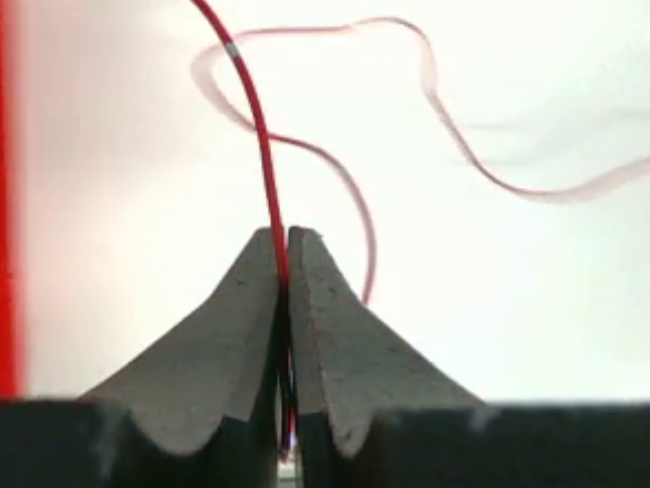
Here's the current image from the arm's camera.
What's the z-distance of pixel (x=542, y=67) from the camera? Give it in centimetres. 36.8 centimetres
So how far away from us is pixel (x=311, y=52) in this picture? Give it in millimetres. 345 millimetres
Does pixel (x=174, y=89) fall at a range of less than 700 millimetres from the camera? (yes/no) yes
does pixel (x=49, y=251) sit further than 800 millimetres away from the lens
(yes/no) no
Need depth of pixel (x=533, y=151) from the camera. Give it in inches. 15.0 inches
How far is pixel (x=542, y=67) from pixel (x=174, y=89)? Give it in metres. 0.156 metres
